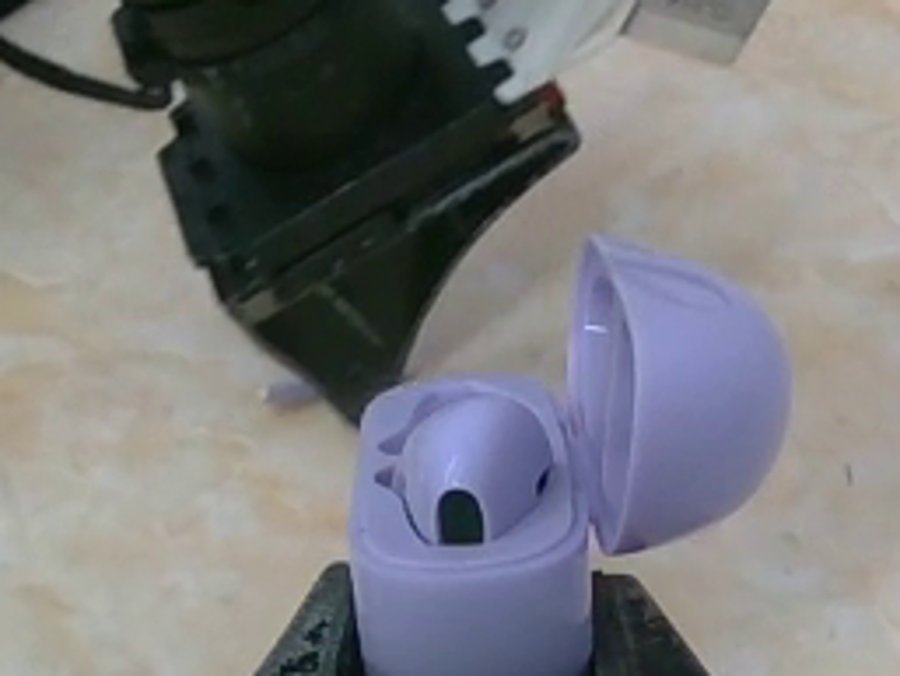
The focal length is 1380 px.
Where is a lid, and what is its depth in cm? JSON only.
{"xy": [677, 366], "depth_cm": 11.0}
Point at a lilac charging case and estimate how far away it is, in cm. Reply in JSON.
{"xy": [492, 478], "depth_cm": 11.2}
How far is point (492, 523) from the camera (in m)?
0.111
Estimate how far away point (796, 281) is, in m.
0.459
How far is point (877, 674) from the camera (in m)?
0.360
